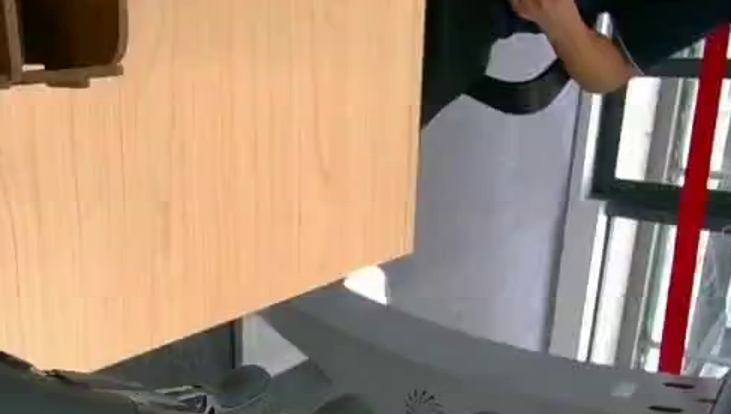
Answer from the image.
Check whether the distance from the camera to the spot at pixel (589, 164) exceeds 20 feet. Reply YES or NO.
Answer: NO
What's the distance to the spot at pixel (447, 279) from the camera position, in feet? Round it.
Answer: 8 feet
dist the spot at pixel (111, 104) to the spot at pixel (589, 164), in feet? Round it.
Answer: 10 feet
